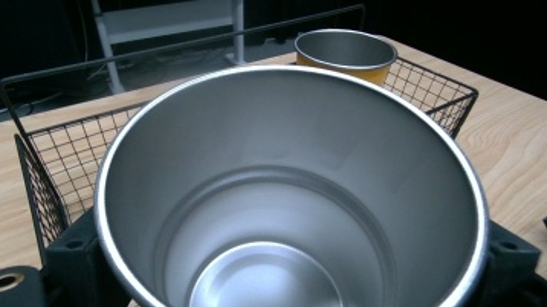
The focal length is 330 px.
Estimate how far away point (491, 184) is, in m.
0.325
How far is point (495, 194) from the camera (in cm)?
31.4
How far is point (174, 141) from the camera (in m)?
0.084
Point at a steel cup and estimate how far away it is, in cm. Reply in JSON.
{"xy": [291, 222], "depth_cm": 10.9}
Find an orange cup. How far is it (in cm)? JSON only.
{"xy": [346, 52], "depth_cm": 31.8}
